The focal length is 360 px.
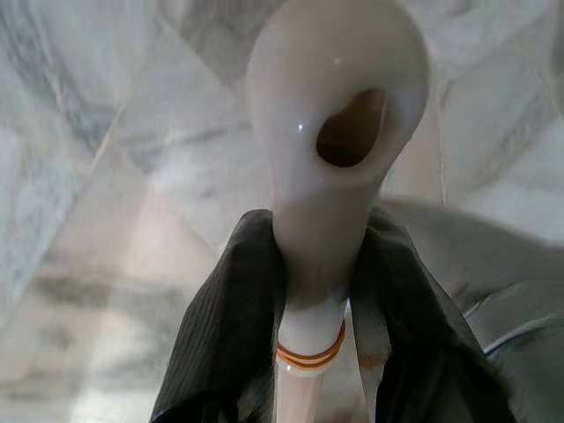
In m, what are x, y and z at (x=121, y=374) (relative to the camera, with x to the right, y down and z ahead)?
(-0.286, 0.285, 0.626)

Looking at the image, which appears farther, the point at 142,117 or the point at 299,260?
the point at 142,117

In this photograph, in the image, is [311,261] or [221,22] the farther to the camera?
[221,22]

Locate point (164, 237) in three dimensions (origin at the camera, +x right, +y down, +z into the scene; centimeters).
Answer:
(-20.6, 4.3, 61.2)

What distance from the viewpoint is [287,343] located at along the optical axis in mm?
106

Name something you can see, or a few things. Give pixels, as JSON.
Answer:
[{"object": "white handle", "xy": [335, 132]}]

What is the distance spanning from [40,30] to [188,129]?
27.0 centimetres

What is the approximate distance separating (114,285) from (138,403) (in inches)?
8.60

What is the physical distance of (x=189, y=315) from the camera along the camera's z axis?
65 millimetres

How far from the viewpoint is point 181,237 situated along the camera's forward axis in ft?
2.019

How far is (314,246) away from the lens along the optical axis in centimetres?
7.4

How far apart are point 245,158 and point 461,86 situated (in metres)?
0.424

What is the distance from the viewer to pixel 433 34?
649mm

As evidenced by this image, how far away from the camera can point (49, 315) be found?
1.967 feet

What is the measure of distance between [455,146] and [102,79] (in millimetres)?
629

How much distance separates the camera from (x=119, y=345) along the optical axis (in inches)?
24.44

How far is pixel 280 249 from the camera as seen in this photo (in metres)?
0.079
